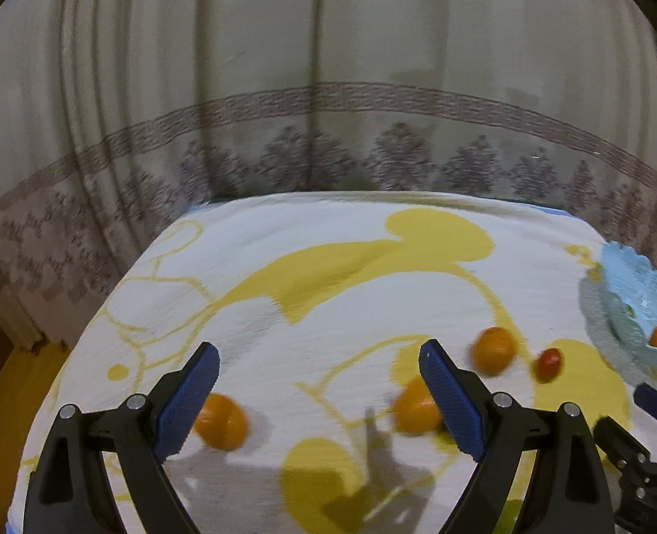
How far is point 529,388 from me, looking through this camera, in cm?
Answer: About 17.0 cm
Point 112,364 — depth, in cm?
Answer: About 18.7 cm
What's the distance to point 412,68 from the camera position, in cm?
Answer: About 34.7 cm
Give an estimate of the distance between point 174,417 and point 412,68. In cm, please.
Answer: About 50.2 cm
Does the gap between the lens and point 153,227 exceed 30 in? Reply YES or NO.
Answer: NO
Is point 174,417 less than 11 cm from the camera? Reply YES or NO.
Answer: YES
